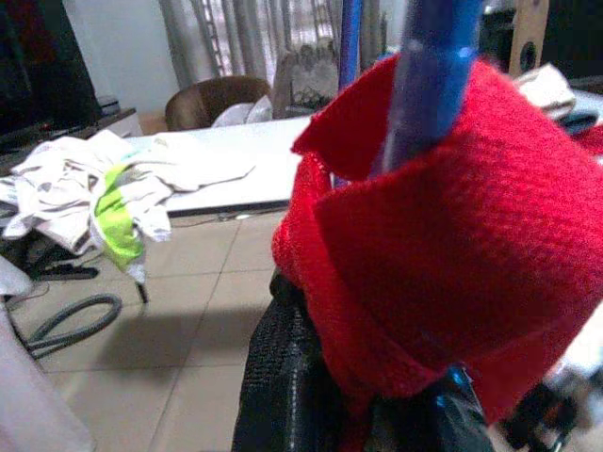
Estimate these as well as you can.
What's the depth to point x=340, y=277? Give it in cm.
approximately 5.5 cm
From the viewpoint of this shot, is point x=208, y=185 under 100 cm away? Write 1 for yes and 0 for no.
1
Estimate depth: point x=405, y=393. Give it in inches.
approximately 2.2 in
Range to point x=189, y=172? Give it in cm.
approximately 83.9 cm
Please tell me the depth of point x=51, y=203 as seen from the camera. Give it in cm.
approximately 74.5 cm
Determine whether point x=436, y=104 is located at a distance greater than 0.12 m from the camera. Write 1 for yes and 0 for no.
0
